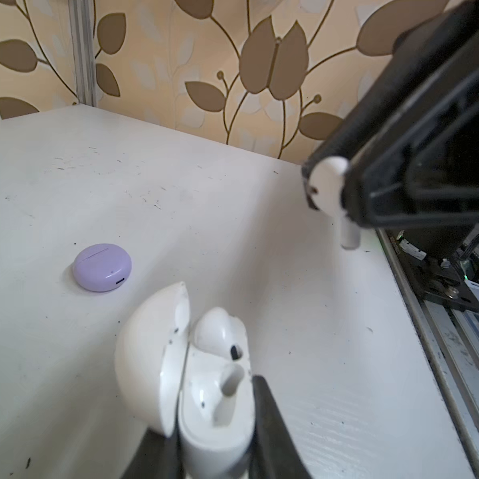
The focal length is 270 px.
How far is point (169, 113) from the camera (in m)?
0.709
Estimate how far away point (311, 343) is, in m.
0.235
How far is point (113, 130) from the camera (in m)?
0.570
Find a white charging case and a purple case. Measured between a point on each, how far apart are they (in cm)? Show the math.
White charging case: pixel (179, 378), depth ≈ 7.1 cm
Purple case: pixel (102, 266), depth ≈ 23.8 cm
Difference across the image ≈ 9.3 cm
Depth difference = 23.8 − 7.1 = 16.7 cm
Total distance = √(difference across the image² + depth difference²) = √(9.3² + 16.7²) = 19.1 cm
